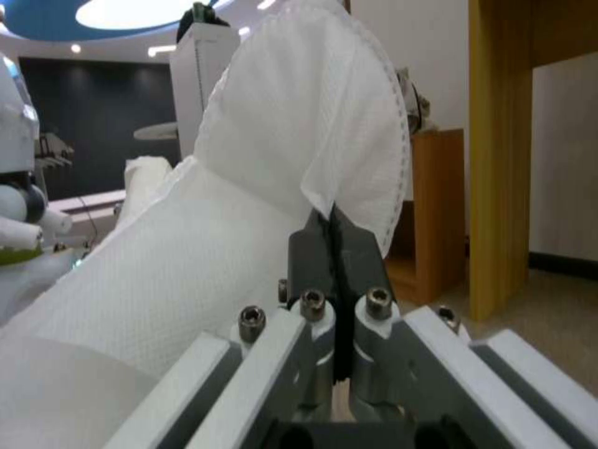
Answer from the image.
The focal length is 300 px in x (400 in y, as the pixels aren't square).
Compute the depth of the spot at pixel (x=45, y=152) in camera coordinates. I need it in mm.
~2050 mm

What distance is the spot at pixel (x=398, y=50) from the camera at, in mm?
~1523 mm

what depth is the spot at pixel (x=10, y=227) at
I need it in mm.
~1067 mm

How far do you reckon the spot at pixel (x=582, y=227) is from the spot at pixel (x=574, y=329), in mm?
~382 mm

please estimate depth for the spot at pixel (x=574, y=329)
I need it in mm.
~803 mm

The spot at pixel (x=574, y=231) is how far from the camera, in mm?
~1046 mm

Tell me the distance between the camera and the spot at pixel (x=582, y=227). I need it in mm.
~1028 mm

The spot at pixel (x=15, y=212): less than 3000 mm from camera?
Yes

